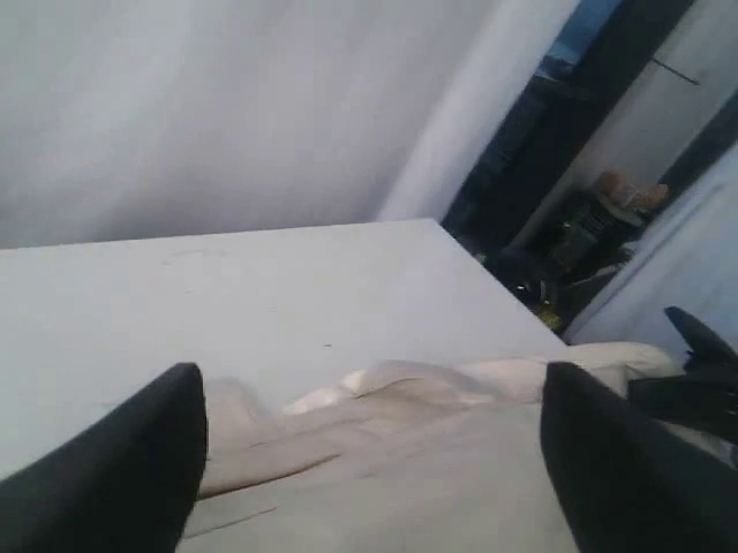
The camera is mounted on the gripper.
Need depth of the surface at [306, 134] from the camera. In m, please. 0.719 m
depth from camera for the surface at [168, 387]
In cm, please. 10.1 cm
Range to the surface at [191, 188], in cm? 66.5 cm
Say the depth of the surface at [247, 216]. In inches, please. 29.6 in
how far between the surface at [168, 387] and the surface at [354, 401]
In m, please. 0.403 m
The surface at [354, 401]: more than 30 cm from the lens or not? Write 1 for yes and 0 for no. 1
